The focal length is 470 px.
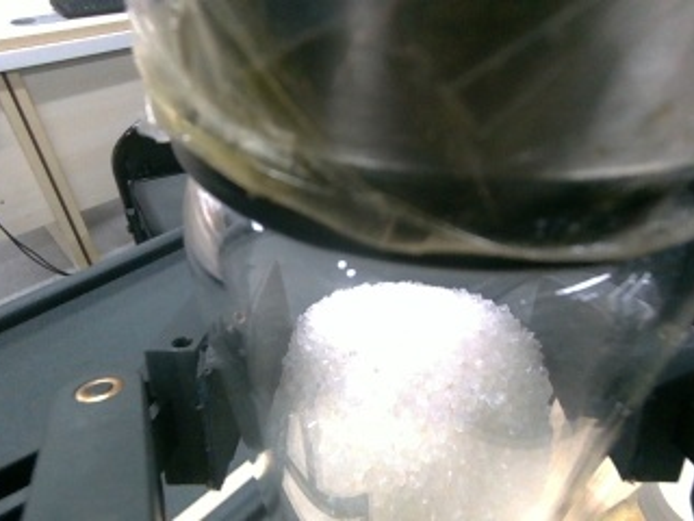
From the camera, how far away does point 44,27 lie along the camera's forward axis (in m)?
1.60

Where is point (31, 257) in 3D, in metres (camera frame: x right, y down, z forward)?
(-1.109, -0.012, 1.677)

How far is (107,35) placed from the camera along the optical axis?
164.5 cm

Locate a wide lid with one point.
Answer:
(463, 98)

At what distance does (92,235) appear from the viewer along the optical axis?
1798 mm

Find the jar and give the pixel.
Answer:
(421,400)

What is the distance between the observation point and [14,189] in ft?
5.61

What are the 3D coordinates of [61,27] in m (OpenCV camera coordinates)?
(-0.969, -0.794, 1.617)

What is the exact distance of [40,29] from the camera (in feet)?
5.21

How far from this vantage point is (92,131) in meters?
1.76

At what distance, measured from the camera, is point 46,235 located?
1.81 meters

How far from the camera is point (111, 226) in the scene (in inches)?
72.69
